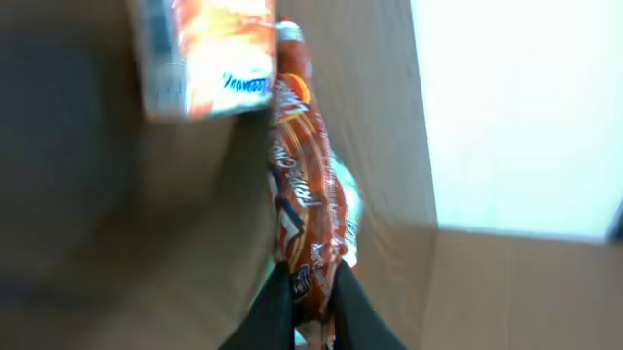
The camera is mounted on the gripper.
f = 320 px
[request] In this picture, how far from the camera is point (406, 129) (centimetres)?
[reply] 48.9 cm.
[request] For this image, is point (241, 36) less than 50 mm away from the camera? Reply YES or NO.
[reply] NO.
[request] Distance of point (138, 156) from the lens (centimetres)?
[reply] 11.7 cm.
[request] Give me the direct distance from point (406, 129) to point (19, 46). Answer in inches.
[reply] 18.3 in.
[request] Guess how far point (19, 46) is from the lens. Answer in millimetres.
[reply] 86 mm.
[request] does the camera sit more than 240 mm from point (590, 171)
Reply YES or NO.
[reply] YES.
